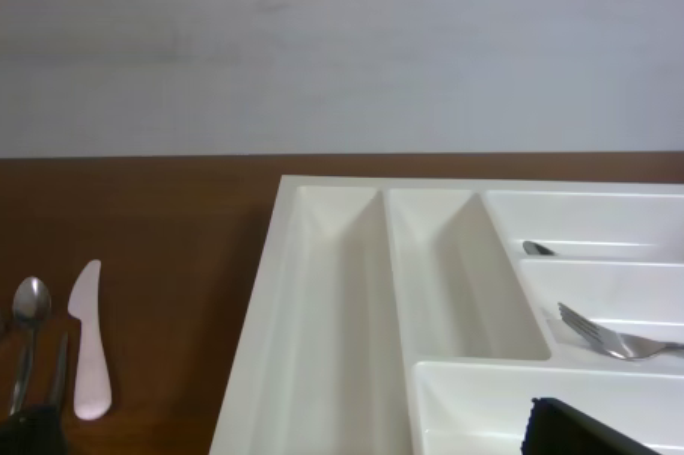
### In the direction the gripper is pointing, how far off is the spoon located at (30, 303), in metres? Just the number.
0.244

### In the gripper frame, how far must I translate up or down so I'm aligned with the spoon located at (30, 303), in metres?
0.124 down

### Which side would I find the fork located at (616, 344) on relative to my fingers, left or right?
right

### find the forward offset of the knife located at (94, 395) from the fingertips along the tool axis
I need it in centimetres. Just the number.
16.1

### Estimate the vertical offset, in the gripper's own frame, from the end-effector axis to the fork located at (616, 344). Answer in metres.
0.131 down

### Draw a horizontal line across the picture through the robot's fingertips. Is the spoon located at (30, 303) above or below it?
above

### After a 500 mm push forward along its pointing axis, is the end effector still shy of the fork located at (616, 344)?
no

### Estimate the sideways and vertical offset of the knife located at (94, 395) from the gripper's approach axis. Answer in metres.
0.126 to the left and 0.139 down

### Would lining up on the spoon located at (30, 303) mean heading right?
no

